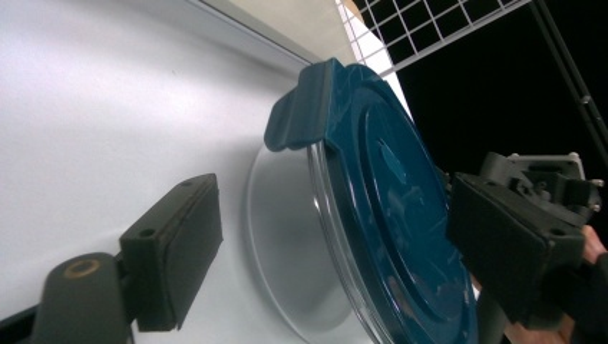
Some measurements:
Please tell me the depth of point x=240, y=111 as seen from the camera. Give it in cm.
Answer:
17.5 centimeters
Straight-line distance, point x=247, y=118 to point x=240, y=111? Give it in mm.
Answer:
6 millimeters
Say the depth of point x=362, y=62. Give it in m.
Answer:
0.363 meters
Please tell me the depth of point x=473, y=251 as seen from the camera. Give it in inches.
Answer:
3.4 inches
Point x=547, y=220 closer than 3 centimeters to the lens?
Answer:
no
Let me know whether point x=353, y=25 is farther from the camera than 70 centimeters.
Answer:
no
